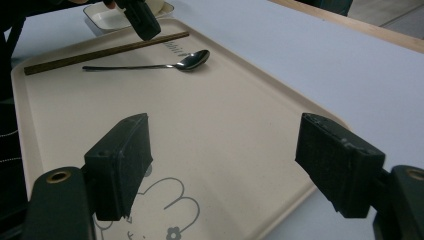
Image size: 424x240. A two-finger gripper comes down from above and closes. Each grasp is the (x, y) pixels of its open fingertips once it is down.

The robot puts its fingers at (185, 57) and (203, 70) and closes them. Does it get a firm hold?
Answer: Yes

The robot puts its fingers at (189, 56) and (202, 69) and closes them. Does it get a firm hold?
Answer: Yes

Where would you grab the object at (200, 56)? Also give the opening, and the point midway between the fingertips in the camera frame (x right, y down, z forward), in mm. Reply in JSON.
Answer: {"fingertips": [[183, 55], [206, 72]], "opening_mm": 59, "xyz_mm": [-25, -80, 311]}

